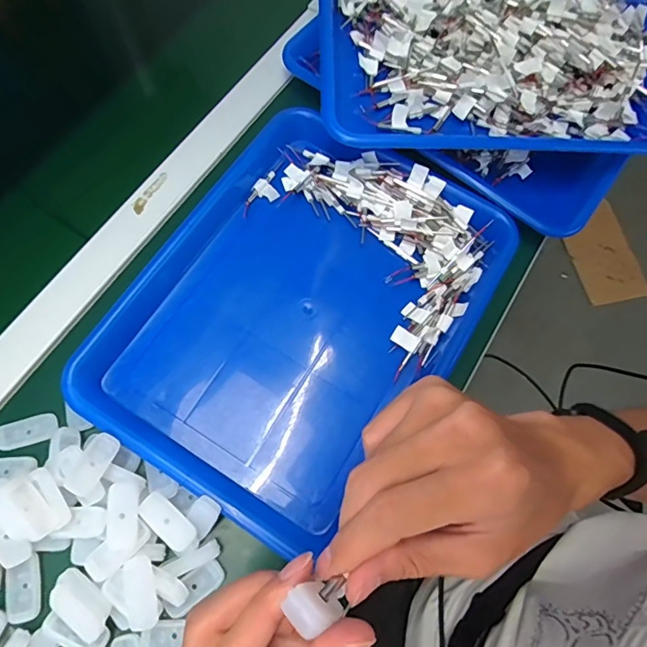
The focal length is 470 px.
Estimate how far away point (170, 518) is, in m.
0.305
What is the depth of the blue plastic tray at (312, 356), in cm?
38.0
